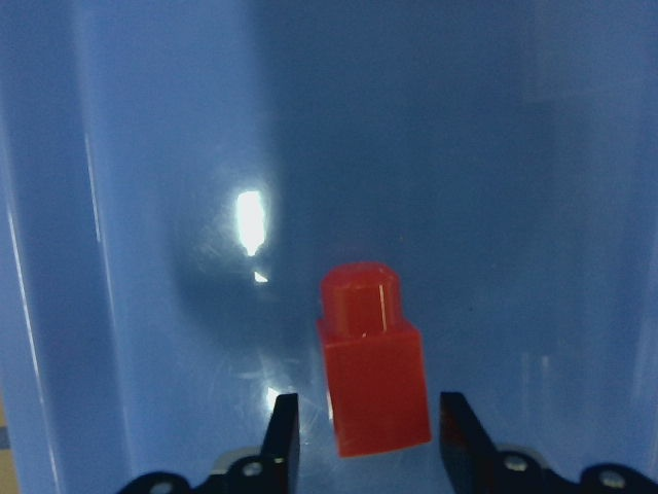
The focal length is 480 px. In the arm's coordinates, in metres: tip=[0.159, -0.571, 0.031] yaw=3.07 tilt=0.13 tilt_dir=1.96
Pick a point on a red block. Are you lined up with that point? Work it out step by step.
Red block: at (373, 372)
Where the gripper would land: (368, 419)
Error right in the image ~ 0.002 m
Error up in the image ~ 0.016 m
Image right, in the arm's axes = (cos(yaw), sin(yaw)) = (cos(3.07), sin(3.07)) = (-0.997, 0.072)
Image up, in the arm's axes = (-sin(yaw), cos(yaw)) = (-0.072, -0.997)
Move = error right * image right + error up * image up = 0.002 * (-0.997, 0.072) + 0.016 * (-0.072, -0.997) = (-0.003, -0.016) m
Goal = tip + move = (0.159, -0.571) + (-0.003, -0.016) = (0.156, -0.587) m
Distance to move = sqrt((-0.003)**2 + (-0.016)**2) = 0.016 m
Lined up (within 0.02 m)? 0.016 < 0.02, so yes
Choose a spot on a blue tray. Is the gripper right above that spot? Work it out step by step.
Blue tray: at (154, 154)
Where the gripper would land: (368, 419)
Error right in the image ~ -0.073 m
Error up in the image ~ 0.088 m
Image right, in the arm's axes = (cos(yaw), sin(yaw)) = (cos(3.07), sin(3.07)) = (-0.997, 0.072)
Image up, in the arm's axes = (-sin(yaw), cos(yaw)) = (-0.072, -0.997)
Move = error right * image right + error up * image up = -0.073 * (-0.997, 0.072) + 0.088 * (-0.072, -0.997) = (0.066, -0.093) m
Goal = tip + move = (0.159, -0.571) + (0.066, -0.093) = (0.225, -0.664) m
Distance to move = sqrt(0.066**2 + (-0.093)**2) = 0.114 m
Lined up (within 0.02 m)? 0.114 >= 0.02, so no
